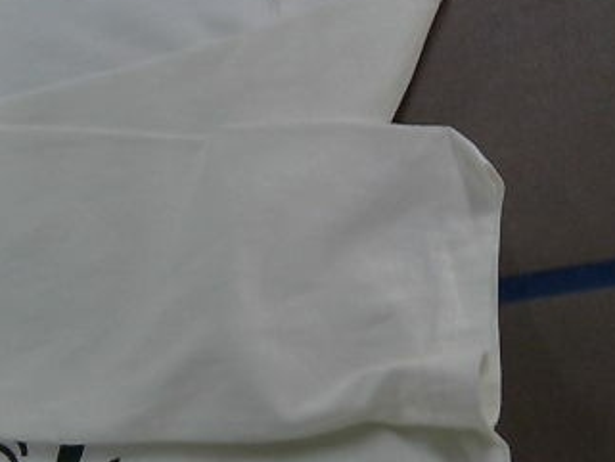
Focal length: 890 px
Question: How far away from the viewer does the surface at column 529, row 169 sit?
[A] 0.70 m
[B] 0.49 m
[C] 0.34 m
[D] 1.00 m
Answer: C

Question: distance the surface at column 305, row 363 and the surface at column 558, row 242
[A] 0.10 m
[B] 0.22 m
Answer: A

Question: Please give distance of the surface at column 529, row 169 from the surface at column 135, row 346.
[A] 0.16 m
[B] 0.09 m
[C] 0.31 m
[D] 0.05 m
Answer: A

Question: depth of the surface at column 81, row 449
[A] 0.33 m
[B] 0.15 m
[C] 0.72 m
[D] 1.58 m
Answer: A

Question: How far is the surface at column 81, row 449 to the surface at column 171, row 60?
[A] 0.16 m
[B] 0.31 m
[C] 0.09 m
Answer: A

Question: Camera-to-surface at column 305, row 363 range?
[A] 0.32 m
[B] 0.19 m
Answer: A

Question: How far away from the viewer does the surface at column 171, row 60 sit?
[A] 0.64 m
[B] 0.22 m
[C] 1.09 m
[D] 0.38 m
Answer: D

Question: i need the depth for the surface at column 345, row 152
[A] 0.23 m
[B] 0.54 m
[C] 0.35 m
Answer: C

